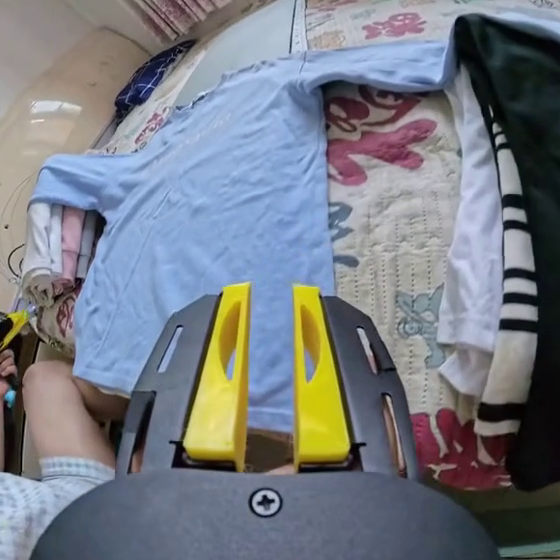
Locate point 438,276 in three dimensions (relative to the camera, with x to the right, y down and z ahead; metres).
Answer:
(0.147, -0.005, 0.229)

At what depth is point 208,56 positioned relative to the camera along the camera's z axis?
977 millimetres

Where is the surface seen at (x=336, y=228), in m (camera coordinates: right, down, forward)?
(0.064, -0.058, 0.301)

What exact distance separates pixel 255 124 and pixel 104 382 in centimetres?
51.3

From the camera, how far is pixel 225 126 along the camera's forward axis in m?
0.496

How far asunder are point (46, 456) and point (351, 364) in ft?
2.589

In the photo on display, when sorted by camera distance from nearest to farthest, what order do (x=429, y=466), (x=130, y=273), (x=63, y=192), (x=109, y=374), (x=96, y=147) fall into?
(x=429, y=466) < (x=109, y=374) < (x=130, y=273) < (x=63, y=192) < (x=96, y=147)

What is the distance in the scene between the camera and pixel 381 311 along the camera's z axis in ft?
0.801

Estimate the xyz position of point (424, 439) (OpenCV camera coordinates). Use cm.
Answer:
(12.6, 13.5, 19.1)

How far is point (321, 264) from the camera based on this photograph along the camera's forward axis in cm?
28.1

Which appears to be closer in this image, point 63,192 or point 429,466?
point 429,466

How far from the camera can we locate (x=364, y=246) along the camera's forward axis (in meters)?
0.275

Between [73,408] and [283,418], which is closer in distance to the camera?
[283,418]

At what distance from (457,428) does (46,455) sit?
815mm

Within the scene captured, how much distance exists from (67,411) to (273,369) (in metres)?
0.666

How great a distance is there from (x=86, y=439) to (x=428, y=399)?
746 millimetres

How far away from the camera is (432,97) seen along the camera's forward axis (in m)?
0.297

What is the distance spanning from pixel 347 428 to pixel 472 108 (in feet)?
1.133

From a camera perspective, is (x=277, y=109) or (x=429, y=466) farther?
(x=277, y=109)

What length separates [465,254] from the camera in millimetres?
192

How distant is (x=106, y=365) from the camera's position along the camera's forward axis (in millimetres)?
395

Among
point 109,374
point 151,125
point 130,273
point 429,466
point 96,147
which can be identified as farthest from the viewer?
point 96,147

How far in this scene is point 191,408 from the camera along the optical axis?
6.6 cm
